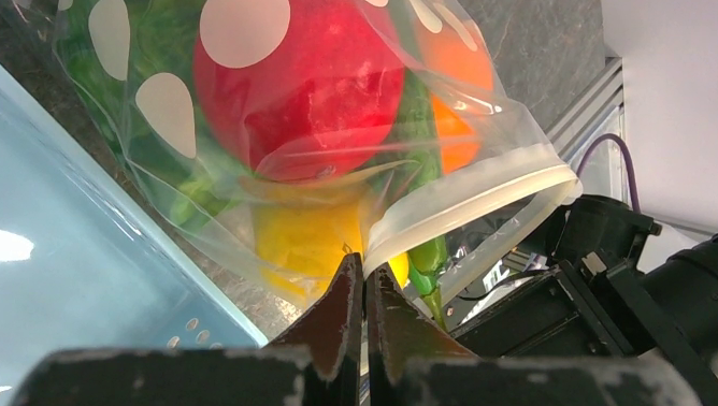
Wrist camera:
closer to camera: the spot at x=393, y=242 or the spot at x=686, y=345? the spot at x=393, y=242
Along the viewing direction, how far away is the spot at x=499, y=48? 0.459m
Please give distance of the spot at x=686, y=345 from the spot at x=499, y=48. 0.347m
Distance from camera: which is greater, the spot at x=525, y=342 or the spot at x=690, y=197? the spot at x=690, y=197
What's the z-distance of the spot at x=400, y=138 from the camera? 0.148m
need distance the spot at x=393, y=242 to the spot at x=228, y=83 0.071m
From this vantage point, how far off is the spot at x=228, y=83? 0.145m
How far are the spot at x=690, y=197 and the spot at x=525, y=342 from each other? 0.667m
